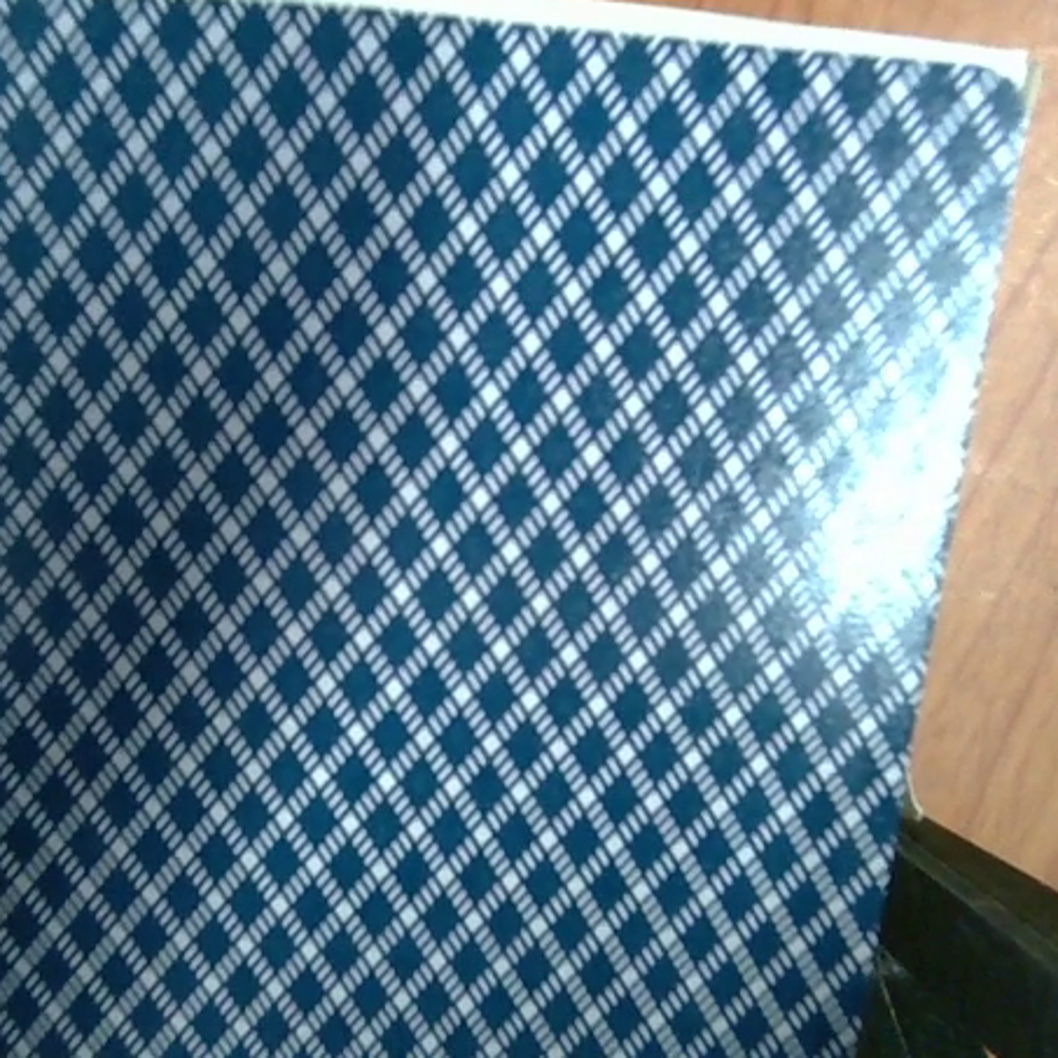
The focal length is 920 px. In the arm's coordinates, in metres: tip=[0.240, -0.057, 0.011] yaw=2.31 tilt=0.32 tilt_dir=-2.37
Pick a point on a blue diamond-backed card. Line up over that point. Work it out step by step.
Blue diamond-backed card: at (456, 405)
Spot straight below the gripper: (416, 845)
Gap right in the image: about 0.003 m
Gap up in the image: about 0.046 m
Image right, in the arm's axes = (cos(yaw), sin(yaw)) = (cos(2.31), sin(2.31)) = (-0.674, 0.739)
Image up, in the arm's axes = (-sin(yaw), cos(yaw)) = (-0.739, -0.674)
Move = gap right * image right + gap up * image up = 0.003 * (-0.674, 0.739) + 0.046 * (-0.739, -0.674) = (-0.036, -0.029) m
Target = tip + move = (0.240, -0.057) + (-0.036, -0.029) = (0.204, -0.086) m
Length of the move = sqrt((-0.036)^2 + (-0.029)^2) = 0.046 m
Lined up to begin with (within 0.02 m)? 0.046 >= 0.02, so no
